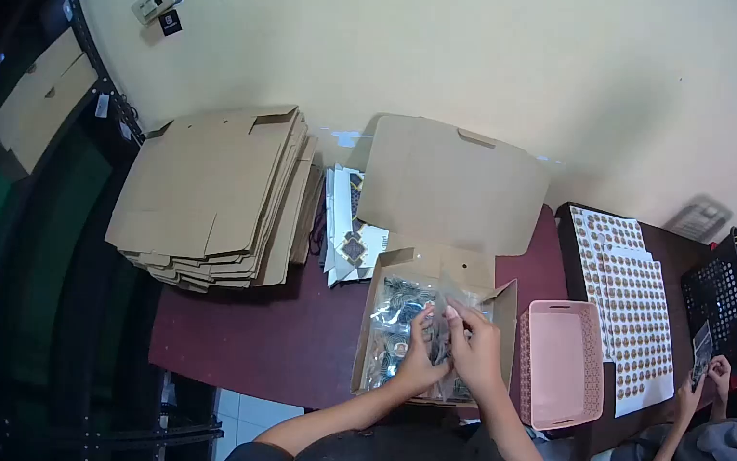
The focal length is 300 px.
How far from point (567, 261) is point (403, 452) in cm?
76.0

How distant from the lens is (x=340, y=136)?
75.5cm

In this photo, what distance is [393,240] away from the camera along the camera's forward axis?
77.6cm

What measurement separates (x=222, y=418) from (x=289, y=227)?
1.247 metres

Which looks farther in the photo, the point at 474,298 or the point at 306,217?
the point at 306,217

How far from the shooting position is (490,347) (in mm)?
327

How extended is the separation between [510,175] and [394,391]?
62.1cm

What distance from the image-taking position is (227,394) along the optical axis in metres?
1.181

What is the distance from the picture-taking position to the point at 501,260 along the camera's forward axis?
75.2cm

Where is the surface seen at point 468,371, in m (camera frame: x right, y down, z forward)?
(0.122, 0.176, 0.325)

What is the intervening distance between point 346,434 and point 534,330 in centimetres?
50.5

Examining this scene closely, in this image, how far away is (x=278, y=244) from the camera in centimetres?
59.5

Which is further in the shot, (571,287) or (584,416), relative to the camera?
(571,287)

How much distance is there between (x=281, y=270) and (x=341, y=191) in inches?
12.00

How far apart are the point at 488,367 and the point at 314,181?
663 mm

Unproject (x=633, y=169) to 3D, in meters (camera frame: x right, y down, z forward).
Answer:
(0.718, -0.191, 0.556)

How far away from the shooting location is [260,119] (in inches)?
25.24

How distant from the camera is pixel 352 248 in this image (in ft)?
2.401

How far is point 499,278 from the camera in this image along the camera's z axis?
729mm

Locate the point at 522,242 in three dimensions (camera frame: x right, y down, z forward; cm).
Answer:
(42.0, 2.8, 73.2)
